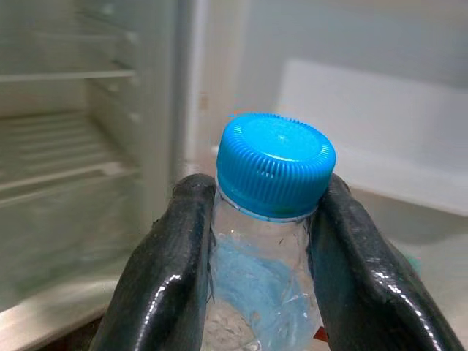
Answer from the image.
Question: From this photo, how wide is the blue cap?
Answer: approximately 3.0cm

